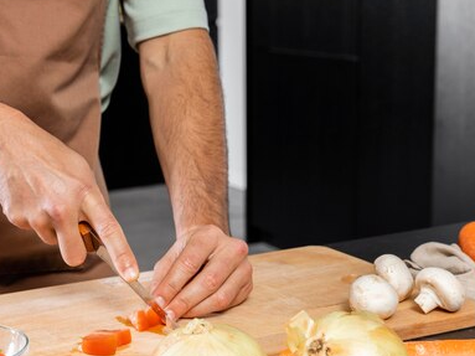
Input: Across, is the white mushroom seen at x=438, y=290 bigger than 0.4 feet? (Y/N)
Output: N
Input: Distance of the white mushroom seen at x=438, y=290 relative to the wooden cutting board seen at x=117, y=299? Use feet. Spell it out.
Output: One foot
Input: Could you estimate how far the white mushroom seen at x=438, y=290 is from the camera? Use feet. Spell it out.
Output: Five feet
